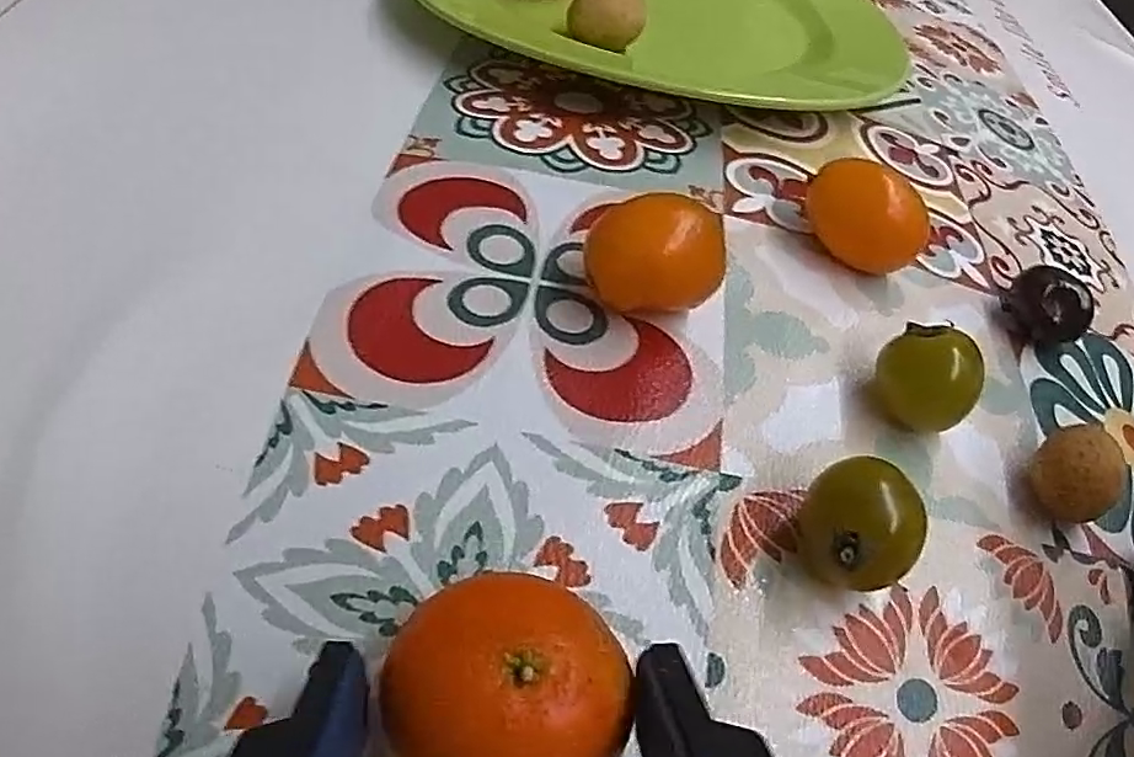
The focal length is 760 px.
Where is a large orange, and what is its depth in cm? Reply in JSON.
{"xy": [509, 705], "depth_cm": 10.3}
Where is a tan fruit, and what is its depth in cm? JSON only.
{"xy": [608, 12], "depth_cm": 23.0}
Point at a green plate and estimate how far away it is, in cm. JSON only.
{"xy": [755, 28], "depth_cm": 27.3}
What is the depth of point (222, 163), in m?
0.210
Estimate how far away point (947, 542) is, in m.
0.158
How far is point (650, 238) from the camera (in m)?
0.165
